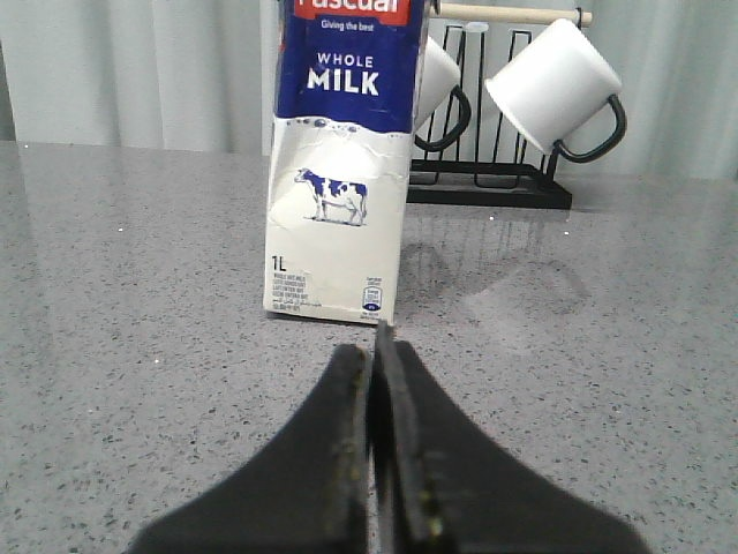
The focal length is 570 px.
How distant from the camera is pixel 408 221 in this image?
50.7 centimetres

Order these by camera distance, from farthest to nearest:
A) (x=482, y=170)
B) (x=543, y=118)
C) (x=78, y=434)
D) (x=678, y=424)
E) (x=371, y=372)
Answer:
1. (x=482, y=170)
2. (x=543, y=118)
3. (x=678, y=424)
4. (x=78, y=434)
5. (x=371, y=372)

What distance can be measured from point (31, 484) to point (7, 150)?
55.9 centimetres

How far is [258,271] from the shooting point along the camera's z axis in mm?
385

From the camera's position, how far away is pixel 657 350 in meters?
0.321

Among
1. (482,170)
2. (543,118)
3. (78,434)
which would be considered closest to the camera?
(78,434)

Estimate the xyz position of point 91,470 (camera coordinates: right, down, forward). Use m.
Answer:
(-0.103, 0.080, 0.213)

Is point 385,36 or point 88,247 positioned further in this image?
point 88,247

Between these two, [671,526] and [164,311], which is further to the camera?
[164,311]

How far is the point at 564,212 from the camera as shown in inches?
21.95

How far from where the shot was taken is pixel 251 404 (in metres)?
0.254

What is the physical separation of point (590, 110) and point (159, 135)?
0.492 meters

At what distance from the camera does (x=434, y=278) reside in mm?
393

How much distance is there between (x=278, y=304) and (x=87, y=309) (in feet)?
0.356

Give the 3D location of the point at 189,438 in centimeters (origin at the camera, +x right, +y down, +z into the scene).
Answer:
(-7.3, 7.4, 23.2)

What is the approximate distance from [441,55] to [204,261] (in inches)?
10.08

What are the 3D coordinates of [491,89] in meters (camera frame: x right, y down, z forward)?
(0.111, -0.149, 0.517)

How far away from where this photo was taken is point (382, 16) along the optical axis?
25.9 centimetres

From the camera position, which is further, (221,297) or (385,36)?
(221,297)

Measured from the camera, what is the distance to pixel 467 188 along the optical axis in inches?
24.10

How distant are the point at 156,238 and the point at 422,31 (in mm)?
263

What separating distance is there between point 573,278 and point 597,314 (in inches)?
2.20

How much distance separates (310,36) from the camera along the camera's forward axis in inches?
10.59
